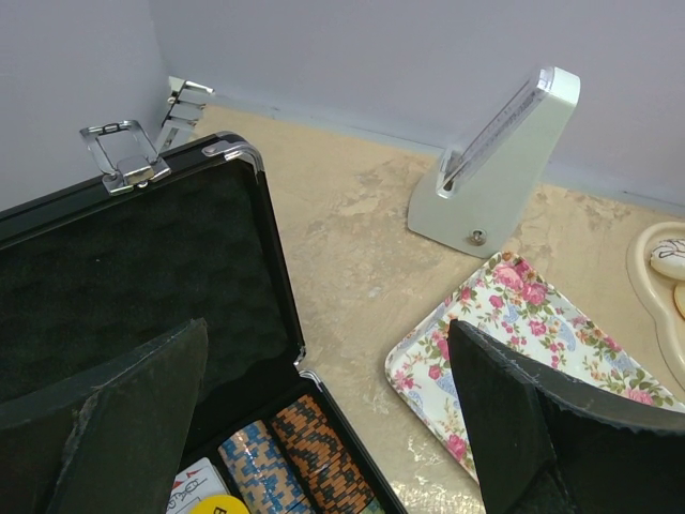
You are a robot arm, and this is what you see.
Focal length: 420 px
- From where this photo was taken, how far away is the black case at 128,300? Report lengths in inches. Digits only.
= 9.2
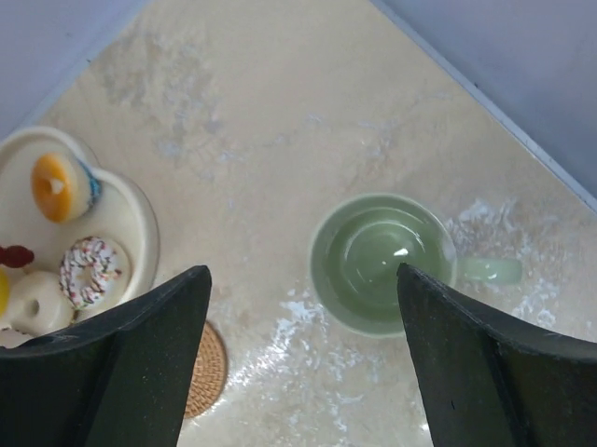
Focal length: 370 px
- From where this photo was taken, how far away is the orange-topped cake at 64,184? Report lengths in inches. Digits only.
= 13.2
